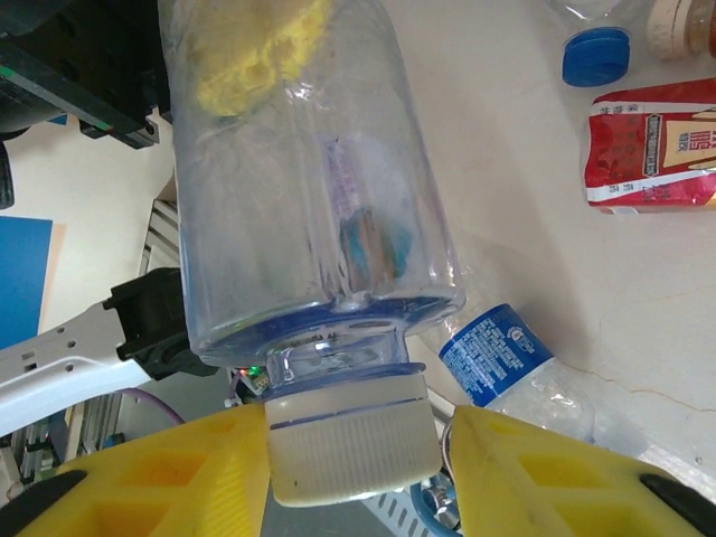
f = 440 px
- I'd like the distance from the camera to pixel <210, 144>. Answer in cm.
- 8.9 centimetres
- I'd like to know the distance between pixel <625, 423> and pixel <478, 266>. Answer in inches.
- 5.1 inches
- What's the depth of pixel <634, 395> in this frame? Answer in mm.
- 250 millimetres
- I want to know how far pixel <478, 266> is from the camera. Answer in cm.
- 31.5 centimetres
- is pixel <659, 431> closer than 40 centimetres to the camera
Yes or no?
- yes
